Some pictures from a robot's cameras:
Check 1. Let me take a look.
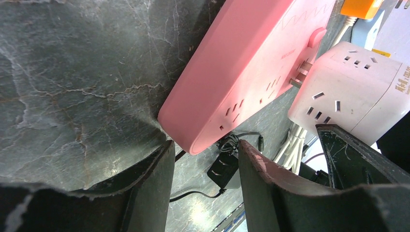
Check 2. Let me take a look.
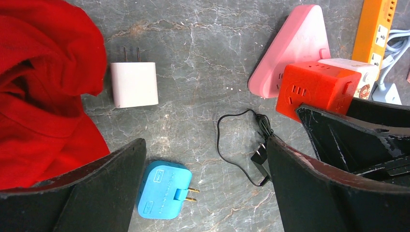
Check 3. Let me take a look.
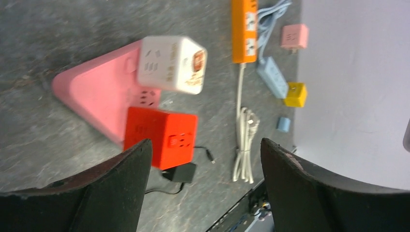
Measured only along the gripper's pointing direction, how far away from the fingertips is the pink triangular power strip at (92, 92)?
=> Estimated 6.2 cm.
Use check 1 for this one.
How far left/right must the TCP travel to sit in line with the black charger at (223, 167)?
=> I'd say 1.8 cm to the right.
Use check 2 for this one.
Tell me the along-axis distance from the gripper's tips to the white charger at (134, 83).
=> Approximately 6.9 cm.
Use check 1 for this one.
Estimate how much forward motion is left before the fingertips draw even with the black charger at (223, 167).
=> Approximately 1.8 cm.
